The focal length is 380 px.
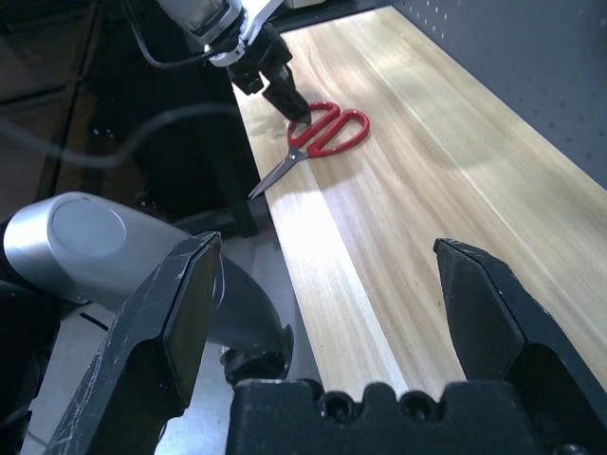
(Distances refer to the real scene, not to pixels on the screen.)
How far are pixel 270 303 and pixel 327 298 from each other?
0.701 feet

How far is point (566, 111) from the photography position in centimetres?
34.6

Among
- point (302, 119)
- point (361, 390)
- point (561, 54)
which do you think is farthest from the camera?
point (302, 119)

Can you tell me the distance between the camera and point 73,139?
1443 mm

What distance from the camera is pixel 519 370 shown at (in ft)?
0.27

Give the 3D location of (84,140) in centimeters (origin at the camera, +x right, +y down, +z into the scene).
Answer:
(-80.9, -33.2, 143.3)

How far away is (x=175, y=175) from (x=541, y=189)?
35.03 inches

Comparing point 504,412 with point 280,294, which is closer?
point 504,412

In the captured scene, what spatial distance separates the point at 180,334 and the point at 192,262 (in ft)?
0.07

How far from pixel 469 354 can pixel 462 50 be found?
47.9 centimetres

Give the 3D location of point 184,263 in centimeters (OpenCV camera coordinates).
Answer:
(-2.9, 1.0, 9.8)

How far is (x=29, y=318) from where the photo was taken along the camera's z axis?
0.956 ft

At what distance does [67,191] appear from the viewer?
126.9cm

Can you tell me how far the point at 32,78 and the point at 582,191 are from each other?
2.15m

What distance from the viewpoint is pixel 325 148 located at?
41.4 centimetres

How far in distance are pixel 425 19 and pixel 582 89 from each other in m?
0.28

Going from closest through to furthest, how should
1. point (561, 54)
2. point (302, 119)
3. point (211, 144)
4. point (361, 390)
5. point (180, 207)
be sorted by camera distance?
point (361, 390), point (561, 54), point (302, 119), point (211, 144), point (180, 207)

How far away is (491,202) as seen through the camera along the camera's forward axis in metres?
0.34

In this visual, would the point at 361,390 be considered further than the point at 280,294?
No

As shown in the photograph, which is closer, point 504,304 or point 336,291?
point 504,304

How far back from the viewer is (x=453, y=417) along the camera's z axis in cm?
5.7

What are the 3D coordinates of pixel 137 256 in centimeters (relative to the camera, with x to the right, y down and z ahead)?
(-13.5, 2.5, 32.0)

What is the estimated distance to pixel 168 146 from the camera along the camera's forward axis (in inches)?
37.49
